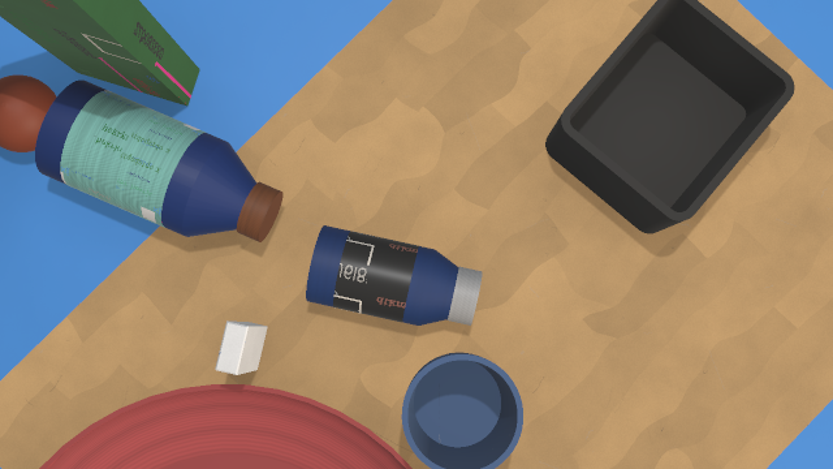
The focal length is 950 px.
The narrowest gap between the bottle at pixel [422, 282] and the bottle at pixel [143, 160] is 1.1 in.
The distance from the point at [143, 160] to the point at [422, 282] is 6.2 in.
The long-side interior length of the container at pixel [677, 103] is 3.5 in.
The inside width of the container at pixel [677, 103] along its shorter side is 3.0 in.
